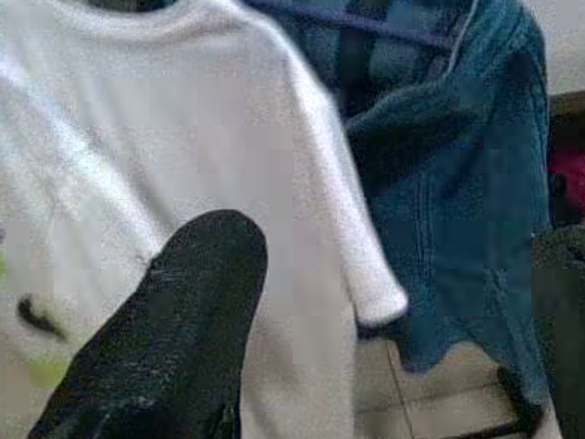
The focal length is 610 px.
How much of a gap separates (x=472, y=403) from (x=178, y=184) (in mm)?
793

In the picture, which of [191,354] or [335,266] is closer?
[191,354]

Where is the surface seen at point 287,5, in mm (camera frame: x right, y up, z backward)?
(-3, 145, -408)

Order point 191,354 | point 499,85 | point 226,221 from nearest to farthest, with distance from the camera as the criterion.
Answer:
point 191,354
point 226,221
point 499,85

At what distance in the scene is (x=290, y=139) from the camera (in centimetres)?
32.4

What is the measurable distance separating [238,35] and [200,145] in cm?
8.6

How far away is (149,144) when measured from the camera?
39.2cm

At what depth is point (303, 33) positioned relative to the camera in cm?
40.8

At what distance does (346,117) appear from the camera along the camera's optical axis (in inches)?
16.18

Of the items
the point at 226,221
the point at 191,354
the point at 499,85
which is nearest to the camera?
the point at 191,354

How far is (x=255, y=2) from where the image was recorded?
0.420 metres

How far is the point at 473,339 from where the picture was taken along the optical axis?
49.9 cm

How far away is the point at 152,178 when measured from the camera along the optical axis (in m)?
0.411

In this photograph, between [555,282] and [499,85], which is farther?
[499,85]

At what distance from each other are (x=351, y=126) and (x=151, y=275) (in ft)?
0.905

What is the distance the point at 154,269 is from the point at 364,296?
25.7 cm

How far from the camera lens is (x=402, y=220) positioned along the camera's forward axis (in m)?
0.439

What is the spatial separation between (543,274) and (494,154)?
298 mm

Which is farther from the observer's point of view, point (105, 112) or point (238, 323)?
point (105, 112)

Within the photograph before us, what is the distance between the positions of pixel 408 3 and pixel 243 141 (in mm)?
133

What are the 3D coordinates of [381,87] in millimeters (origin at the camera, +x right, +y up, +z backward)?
(58, 86, -392)

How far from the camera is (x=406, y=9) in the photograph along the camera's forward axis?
0.364 metres

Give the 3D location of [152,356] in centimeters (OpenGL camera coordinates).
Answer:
(-1.5, -1.5, -6.7)
